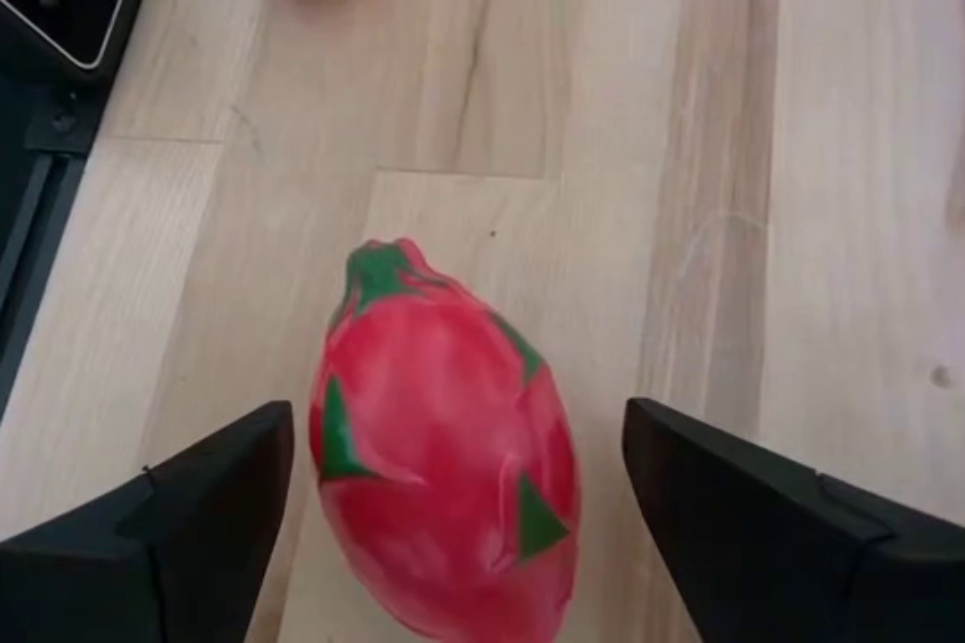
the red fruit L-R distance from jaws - left by 0.4 cm
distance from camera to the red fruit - 8.6 cm
